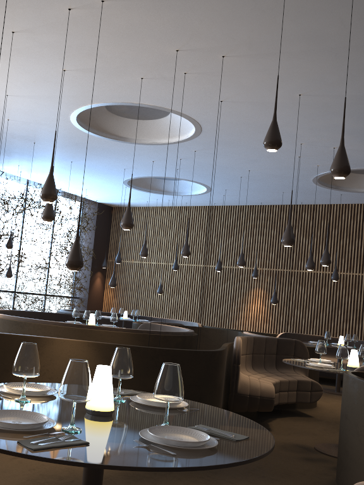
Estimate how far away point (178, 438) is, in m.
2.35
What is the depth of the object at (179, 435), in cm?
235.6
